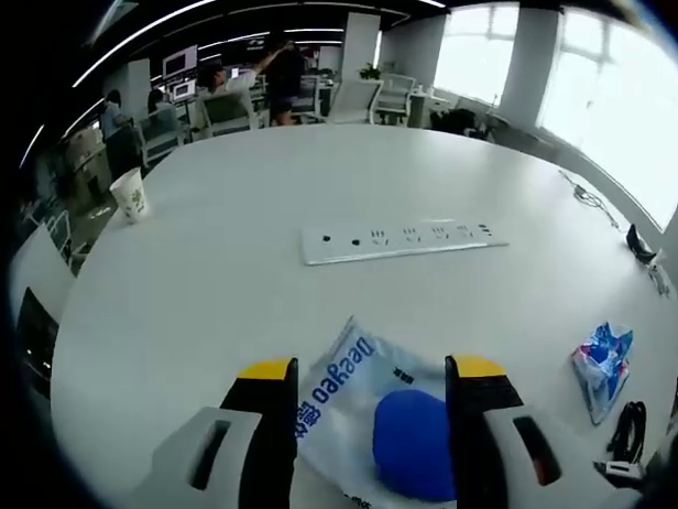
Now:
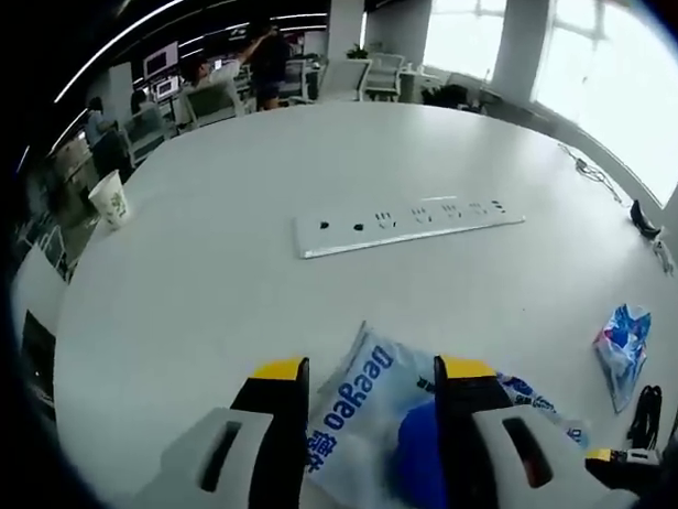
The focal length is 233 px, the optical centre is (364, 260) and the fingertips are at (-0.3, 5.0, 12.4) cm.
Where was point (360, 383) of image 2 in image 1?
[344, 365]
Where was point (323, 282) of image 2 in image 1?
[322, 286]
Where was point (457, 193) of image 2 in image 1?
[456, 216]
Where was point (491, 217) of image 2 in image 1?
[476, 239]
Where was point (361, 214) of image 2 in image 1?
[359, 230]
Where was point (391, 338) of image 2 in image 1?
[373, 333]
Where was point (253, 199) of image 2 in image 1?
[265, 211]
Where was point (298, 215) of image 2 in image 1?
[304, 227]
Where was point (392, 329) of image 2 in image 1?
[377, 328]
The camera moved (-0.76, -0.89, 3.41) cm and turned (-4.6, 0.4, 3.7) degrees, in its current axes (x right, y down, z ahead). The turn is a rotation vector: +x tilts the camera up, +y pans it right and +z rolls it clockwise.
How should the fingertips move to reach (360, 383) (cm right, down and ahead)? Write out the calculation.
Match in image 1: (344, 365)
Lens distortion: small
Without the rotation = (344, 365) rotated by (4.6, -0.4, -3.7) degrees = (349, 344)
Parallax in y = 344 - 383 = -39 px
Pixels from centre = 344 - 260 = 84 px
Depth = (focal length * move down - pixels from centre * move ahead) / parallax = (233 * (-0.89) - 84 * 3.41) / (-39) = (-207.37 - 286.44) / (-39) = -493.81 / (-39) = 12.7 cm
Right of the camera ≈ -0.2 cm
Down from the camera ≈ 7.5 cm
Offset = (right, down, depth) - fingertips = (-0.2, 7.5, 12.7) - (-0.3, 5.0, 12.4) = (0.1, 2.5, 0.3) cm
Would closing now pinch that exact spot? no
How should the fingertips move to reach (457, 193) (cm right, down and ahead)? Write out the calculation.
Match in image 1: (456, 216)
Lens distortion: too large to triangulate
Estimated depth ≈ 28.5 cm
Right of the camera ≈ 12.4 cm
Down from the camera ≈ -8.9 cm
Offset = (right, down, depth) - fingertips = (12.4, -8.9, 28.5) - (-0.3, 5.0, 12.4) = (12.7, -13.9, 16.1) cm
Would closing now pinch that exact spot? no
